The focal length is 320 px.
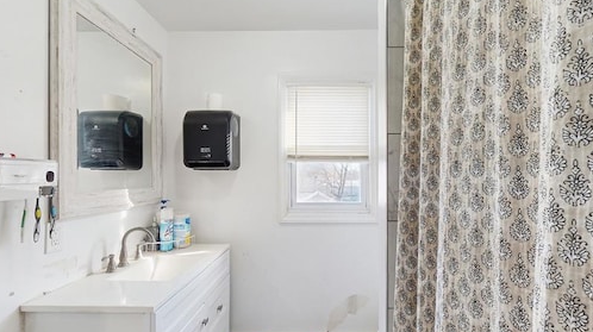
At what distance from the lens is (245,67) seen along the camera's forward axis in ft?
7.73

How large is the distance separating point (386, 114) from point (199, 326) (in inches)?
54.3

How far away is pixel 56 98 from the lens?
135 cm

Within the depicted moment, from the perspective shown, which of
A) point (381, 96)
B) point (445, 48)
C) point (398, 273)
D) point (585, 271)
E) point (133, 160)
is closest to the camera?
point (585, 271)

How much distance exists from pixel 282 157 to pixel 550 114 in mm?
1942

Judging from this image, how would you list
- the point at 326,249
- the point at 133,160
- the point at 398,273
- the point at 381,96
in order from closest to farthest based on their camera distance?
the point at 398,273, the point at 381,96, the point at 133,160, the point at 326,249

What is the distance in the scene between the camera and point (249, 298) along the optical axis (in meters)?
2.29

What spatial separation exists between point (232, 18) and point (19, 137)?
1428 millimetres

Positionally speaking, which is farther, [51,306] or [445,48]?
[51,306]

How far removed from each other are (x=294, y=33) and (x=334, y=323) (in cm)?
209

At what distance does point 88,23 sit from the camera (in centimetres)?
157

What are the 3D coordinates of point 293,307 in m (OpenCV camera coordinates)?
(-0.02, 1.02, 2.27)

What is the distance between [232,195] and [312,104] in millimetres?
879

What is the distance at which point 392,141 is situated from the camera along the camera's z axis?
1.16 meters

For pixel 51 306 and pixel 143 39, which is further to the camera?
pixel 143 39

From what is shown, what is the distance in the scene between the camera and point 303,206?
7.74 feet

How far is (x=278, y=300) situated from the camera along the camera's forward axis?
2.28 m

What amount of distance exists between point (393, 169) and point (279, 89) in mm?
1393

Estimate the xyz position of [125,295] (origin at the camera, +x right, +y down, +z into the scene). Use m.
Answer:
(-0.67, 0.51, 1.28)

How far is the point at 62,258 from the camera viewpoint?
4.52ft

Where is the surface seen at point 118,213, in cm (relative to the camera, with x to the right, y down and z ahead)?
(-97, 26, 179)

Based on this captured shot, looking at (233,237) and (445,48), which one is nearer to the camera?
(445,48)

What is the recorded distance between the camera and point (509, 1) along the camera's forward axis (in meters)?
0.58
